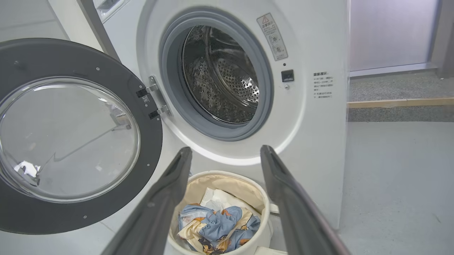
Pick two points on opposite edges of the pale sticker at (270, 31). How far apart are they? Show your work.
Real size: about 8.1 cm
Edges: (263, 15), (283, 59)
Size in pixels = sqrt((283 - 263)^2 + (59 - 15)^2) = 48 px
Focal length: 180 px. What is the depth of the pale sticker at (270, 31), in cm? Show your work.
Distance from the camera = focal length * real size / size in pixels = 180 * 8.1 / 48 = 30.4 cm
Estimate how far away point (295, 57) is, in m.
0.300
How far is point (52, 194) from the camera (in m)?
0.398
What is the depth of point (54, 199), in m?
0.402
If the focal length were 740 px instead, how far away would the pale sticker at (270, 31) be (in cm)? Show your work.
Distance from the camera = focal length * real size / size in pixels = 740 * 8.1 / 48 = 124.9 cm
